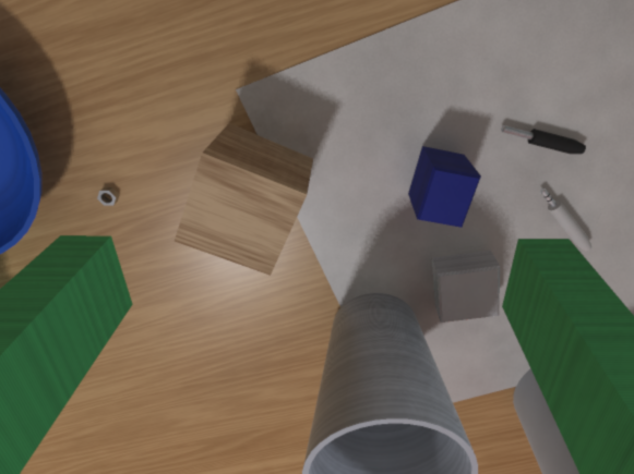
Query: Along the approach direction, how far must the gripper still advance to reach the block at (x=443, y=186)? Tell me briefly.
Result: Something like 10.4 centimeters.
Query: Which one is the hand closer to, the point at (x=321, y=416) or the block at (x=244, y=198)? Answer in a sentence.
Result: The block at (x=244, y=198) — that one's closer.
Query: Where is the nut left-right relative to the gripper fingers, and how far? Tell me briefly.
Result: About 13.7 centimeters left, I think.
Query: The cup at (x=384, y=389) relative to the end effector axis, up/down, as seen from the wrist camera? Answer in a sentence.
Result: Jog 10.6 centimeters down.
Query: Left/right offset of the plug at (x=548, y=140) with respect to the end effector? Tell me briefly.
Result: 11.8 centimeters right, roughly.
